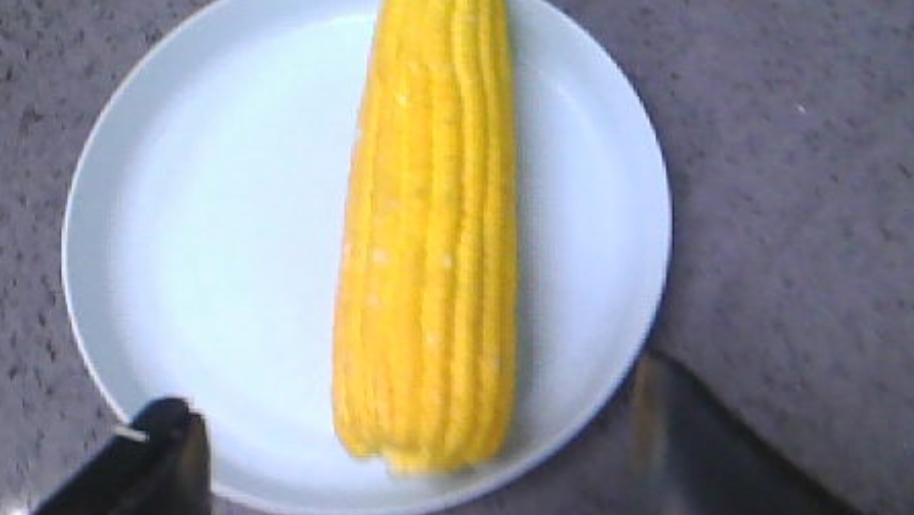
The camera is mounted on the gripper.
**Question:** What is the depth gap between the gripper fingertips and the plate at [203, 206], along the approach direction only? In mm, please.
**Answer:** 209

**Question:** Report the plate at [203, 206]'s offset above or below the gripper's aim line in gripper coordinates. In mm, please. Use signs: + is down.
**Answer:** 51

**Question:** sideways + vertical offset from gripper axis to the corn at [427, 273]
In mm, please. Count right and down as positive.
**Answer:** 2, 46

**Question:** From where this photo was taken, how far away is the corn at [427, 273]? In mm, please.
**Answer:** 270

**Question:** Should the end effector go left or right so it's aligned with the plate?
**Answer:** left

